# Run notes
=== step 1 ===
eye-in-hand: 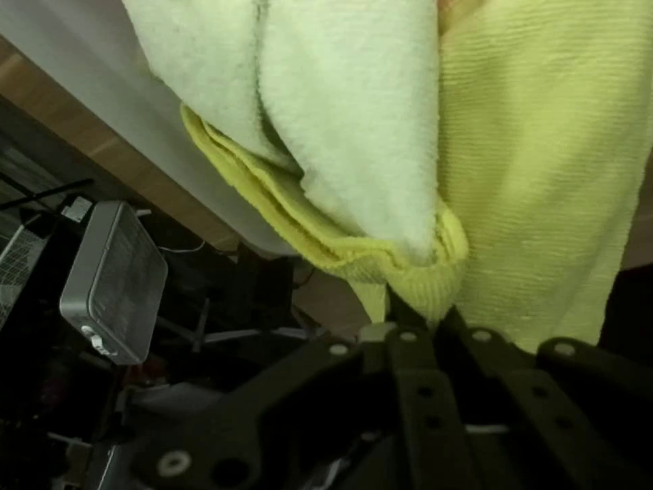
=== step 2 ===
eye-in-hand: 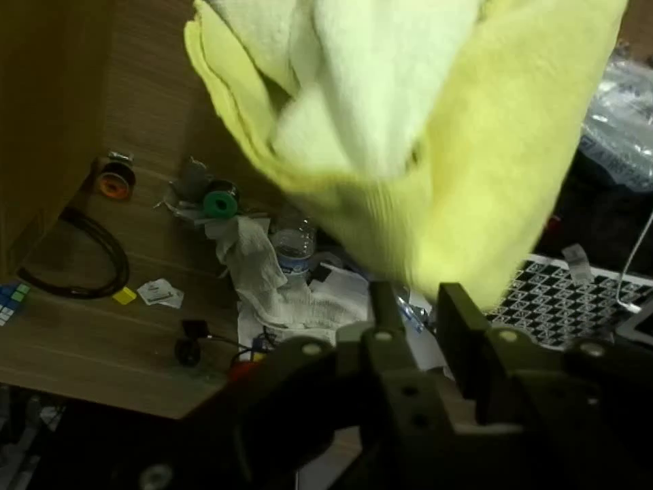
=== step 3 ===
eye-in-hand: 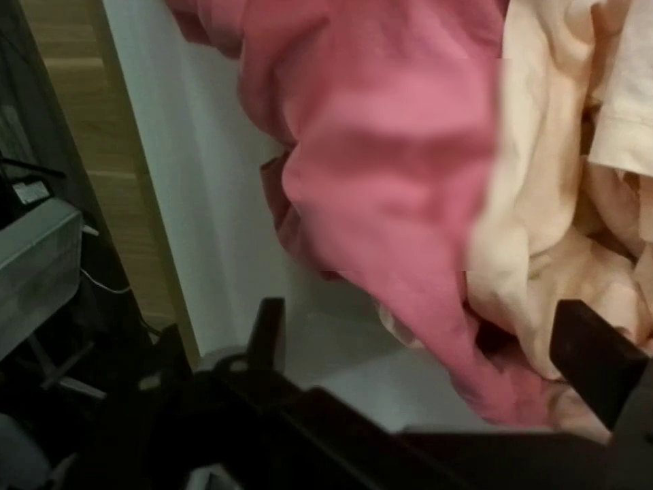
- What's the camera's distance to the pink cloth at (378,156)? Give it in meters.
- Approximately 0.209 metres.
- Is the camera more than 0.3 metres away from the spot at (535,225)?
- No.
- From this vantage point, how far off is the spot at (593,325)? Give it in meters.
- Approximately 0.137 metres.
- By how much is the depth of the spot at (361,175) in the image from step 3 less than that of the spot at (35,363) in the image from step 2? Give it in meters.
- 0.828 metres.
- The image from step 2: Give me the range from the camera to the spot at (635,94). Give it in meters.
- Approximately 0.549 metres.
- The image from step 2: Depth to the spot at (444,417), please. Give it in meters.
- Approximately 0.090 metres.
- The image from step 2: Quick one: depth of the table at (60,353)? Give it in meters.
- Approximately 1.015 metres.
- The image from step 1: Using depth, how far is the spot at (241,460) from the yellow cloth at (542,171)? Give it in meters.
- Approximately 0.105 metres.
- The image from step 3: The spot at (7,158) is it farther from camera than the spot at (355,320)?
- Yes.
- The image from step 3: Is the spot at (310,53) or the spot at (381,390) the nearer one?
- The spot at (310,53).
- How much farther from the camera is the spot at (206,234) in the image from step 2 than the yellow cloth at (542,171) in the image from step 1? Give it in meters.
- 0.655 metres.
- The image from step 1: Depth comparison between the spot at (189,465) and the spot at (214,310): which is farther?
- The spot at (214,310).
